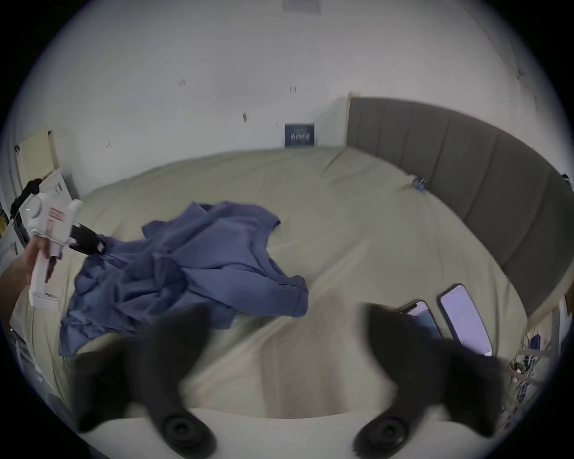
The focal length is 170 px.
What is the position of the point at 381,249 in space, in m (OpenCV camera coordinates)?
(0.166, 0.035, 0.270)

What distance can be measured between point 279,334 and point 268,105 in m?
1.008

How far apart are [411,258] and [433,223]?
144 millimetres

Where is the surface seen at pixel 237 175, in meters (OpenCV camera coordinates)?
(-0.156, -0.172, 0.504)

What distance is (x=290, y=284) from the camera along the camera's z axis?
19.3cm

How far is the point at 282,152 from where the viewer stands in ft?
2.246

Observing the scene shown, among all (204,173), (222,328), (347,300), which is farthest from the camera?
(204,173)

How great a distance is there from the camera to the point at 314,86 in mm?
727

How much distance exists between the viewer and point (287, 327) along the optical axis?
18.6 cm

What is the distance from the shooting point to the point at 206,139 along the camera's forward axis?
0.818 meters

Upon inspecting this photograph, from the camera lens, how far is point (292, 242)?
288 mm

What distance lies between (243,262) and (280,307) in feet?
0.234

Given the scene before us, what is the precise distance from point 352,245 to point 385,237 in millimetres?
77

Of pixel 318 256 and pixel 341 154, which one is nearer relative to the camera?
pixel 318 256

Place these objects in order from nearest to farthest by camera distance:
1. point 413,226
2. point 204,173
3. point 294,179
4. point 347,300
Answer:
point 347,300, point 413,226, point 294,179, point 204,173

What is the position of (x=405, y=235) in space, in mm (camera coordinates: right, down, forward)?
(239, 11, 289)

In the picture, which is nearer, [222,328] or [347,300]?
[222,328]

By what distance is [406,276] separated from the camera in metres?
0.229

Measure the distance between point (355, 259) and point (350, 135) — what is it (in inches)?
32.64

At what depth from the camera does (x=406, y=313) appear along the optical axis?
0.187m

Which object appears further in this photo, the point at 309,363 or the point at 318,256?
the point at 318,256

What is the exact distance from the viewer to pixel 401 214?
0.331 meters

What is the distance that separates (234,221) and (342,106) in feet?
3.329
